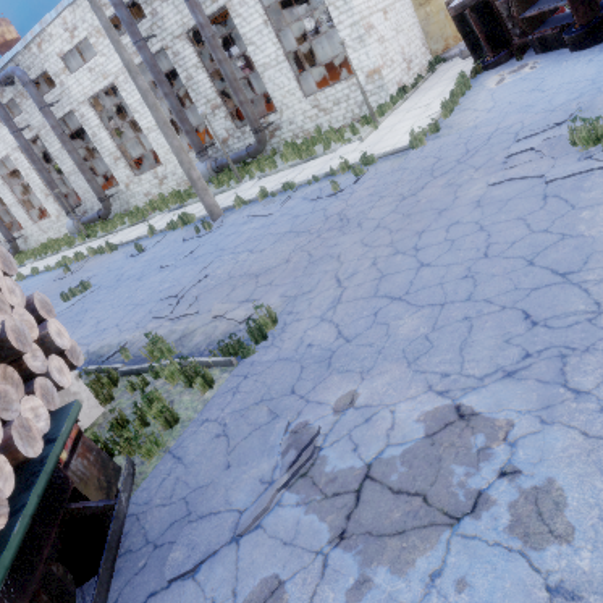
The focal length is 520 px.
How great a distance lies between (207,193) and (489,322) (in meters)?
13.4

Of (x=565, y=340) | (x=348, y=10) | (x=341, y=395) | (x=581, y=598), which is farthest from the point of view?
(x=348, y=10)

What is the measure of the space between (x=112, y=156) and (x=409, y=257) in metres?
28.0

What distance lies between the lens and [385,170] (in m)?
13.3

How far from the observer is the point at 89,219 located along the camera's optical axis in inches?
1344

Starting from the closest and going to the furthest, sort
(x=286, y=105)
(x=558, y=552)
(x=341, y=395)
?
(x=558, y=552) → (x=341, y=395) → (x=286, y=105)

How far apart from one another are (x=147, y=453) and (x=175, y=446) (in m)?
0.35

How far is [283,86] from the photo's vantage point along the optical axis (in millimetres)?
23352

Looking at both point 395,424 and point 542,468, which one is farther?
point 395,424

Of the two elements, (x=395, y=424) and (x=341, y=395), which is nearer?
(x=395, y=424)

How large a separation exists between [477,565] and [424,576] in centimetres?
38

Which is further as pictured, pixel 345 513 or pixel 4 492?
pixel 345 513

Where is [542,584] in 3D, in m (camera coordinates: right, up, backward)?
(1.52, -1.77, -3.38)

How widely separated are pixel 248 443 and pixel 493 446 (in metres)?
2.76

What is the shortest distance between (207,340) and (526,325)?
553cm

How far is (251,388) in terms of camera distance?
23.4 feet

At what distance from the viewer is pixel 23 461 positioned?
3.85m

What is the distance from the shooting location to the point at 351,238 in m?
10.2

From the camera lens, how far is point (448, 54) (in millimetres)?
25657

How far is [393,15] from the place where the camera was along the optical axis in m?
22.7

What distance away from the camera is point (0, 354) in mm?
4234

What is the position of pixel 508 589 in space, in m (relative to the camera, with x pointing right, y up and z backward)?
(1.34, -1.84, -3.46)

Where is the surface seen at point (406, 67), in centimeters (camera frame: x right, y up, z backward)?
(484, 1083, -2298)
